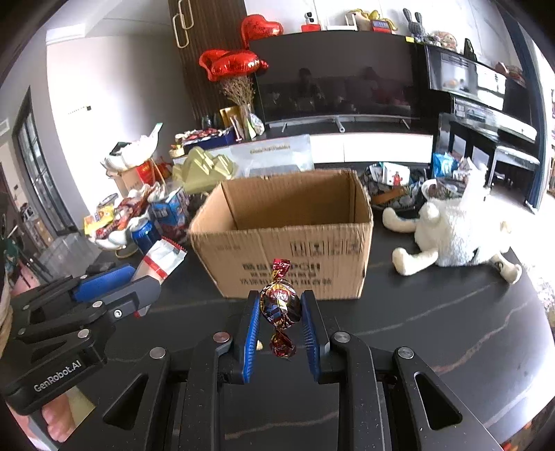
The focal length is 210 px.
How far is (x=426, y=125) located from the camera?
115.8 centimetres

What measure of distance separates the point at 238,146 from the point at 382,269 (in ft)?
1.407

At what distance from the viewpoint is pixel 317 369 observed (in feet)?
0.218

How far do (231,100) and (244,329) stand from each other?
1739 mm

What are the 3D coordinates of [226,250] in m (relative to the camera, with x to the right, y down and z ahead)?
(-0.070, 0.015, 0.270)

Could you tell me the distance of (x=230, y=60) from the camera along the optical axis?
97.8 centimetres

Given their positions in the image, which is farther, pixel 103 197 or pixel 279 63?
pixel 103 197

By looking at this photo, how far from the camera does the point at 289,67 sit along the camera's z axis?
1.177 m

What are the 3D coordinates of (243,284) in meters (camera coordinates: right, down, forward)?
(-0.057, 0.070, 0.320)

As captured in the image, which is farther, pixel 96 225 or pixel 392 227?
pixel 96 225

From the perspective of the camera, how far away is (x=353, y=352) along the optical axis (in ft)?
0.220

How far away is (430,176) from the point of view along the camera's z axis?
1.271 m

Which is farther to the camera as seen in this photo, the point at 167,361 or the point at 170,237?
the point at 170,237

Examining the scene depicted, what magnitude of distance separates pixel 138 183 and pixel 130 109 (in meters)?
1.071

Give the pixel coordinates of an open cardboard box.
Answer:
(288,253)

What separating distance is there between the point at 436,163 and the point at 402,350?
557 millimetres

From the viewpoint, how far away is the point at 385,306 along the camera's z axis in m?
0.293

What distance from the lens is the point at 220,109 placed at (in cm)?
147.9
